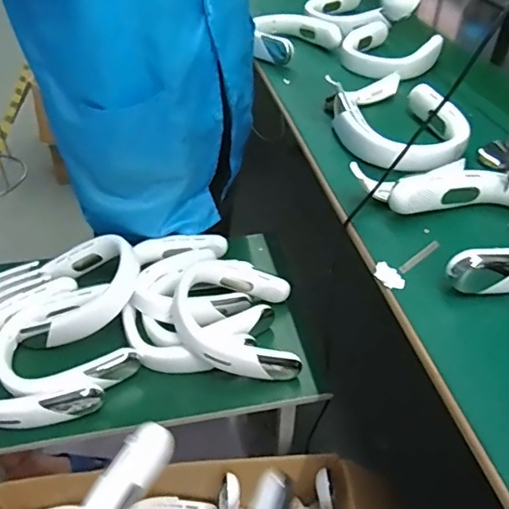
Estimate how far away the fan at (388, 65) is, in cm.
107.5
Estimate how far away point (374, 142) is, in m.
0.83
